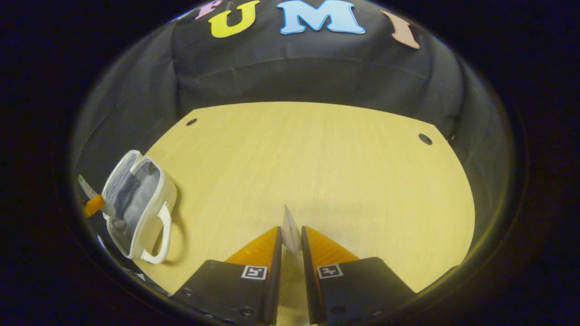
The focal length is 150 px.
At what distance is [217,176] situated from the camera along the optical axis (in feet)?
0.89

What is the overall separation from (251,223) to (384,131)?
372 millimetres

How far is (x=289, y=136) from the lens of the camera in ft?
1.07

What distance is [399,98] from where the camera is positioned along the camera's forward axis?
0.45 m

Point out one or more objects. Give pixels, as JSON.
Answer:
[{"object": "thin pale sachet", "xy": [290, 230]}, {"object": "suitcase", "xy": [154, 213]}]

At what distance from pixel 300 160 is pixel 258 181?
88 millimetres

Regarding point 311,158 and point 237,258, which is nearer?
point 237,258

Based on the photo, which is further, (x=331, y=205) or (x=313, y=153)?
(x=313, y=153)

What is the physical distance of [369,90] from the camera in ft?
1.59

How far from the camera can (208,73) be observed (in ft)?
1.81

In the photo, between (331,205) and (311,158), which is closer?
(331,205)

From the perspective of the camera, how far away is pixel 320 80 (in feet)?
1.73

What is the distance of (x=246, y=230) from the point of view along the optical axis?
0.618ft

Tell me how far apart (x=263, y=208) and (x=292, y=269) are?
11.1 centimetres

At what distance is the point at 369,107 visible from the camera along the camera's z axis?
1.765 ft

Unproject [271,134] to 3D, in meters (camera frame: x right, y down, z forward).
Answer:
(-0.045, -0.090, 0.344)

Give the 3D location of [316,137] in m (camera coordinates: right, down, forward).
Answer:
(0.059, -0.074, 0.314)

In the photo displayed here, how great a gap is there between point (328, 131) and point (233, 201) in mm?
266
